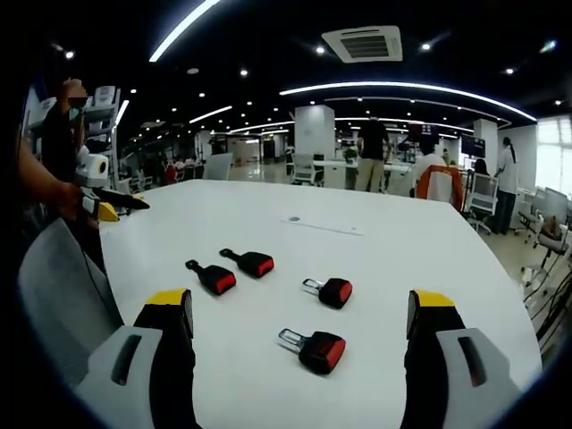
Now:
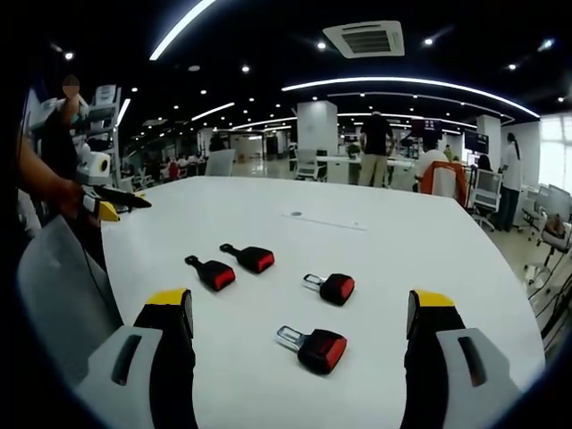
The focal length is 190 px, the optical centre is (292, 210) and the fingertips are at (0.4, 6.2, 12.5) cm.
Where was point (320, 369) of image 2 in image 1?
[321, 369]
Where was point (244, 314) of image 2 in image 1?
[245, 317]
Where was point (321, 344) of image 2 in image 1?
[321, 345]
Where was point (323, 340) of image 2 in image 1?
[323, 341]
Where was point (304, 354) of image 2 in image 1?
[305, 355]
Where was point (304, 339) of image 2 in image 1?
[304, 341]
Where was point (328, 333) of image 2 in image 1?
[328, 335]
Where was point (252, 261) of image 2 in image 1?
[252, 266]
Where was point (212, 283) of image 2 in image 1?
[213, 287]
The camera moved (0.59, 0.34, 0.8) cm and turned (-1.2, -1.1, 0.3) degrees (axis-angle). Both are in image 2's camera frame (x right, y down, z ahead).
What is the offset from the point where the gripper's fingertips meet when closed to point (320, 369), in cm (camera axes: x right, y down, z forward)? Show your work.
In image 1: (321, 369)
Lens distortion: too large to triangulate
Depth by eye ≈ 15.5 cm
Right of the camera ≈ 3.1 cm
Down from the camera ≈ 17.8 cm
From the fingertips = (right, down, depth) - fingertips = (3.1, 17.8, 15.5) - (0.4, 6.2, 12.5) = (2.7, 11.6, 3.0) cm
Between the fingers? no
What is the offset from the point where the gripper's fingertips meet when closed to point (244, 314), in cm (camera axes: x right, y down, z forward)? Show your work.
In image 1: (245, 317)
Lens distortion: too large to triangulate
Depth by eye ≈ 25.5 cm
Right of the camera ≈ -7.4 cm
Down from the camera ≈ 15.9 cm
From the fingertips = (right, down, depth) - fingertips = (-7.4, 15.9, 25.5) - (0.4, 6.2, 12.5) = (-7.8, 9.7, 13.0) cm
Between the fingers? no
